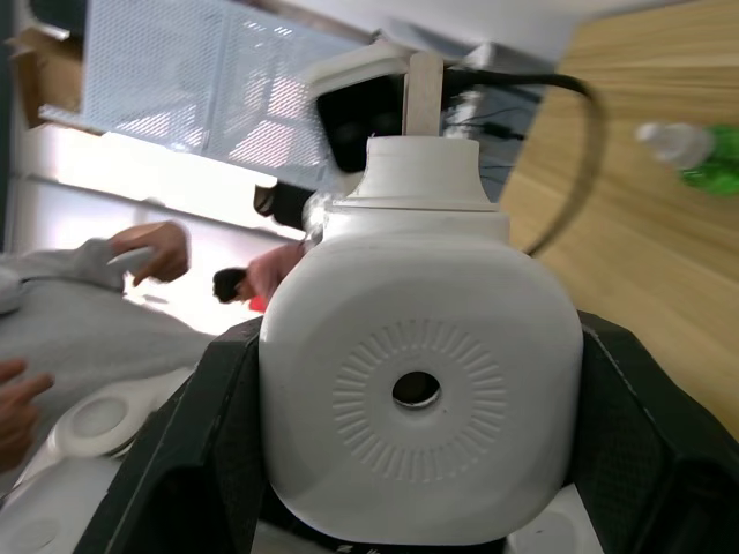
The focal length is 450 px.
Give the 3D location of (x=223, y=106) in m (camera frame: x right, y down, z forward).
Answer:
(-0.424, -0.488, 1.301)

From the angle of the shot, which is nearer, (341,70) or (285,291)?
(285,291)

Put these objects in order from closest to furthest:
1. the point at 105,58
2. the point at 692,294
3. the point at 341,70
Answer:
1. the point at 341,70
2. the point at 692,294
3. the point at 105,58

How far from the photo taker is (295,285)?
75 mm

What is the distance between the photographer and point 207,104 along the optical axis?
1289 millimetres

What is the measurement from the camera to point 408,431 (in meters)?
0.079

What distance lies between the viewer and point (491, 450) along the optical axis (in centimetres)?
7.9

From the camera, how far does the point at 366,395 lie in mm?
77

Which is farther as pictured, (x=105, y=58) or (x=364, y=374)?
(x=105, y=58)

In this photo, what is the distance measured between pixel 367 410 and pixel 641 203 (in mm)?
383

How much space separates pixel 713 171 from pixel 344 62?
270 millimetres

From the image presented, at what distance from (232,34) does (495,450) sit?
1.398 m

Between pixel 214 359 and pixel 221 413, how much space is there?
15 millimetres

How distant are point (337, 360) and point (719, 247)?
0.329m

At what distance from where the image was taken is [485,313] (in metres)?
0.073

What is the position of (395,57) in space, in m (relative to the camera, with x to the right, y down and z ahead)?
(0.010, -0.086, 0.177)

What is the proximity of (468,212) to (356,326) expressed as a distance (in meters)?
0.027

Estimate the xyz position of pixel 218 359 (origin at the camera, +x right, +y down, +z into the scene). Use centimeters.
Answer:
(-2.5, 1.4, 7.5)

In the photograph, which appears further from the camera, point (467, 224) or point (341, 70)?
point (341, 70)

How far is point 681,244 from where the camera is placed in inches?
12.86

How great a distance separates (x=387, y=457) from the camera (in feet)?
0.260

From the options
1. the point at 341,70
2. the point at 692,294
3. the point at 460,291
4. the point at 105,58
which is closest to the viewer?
the point at 460,291

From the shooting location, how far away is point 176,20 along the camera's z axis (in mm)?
1186
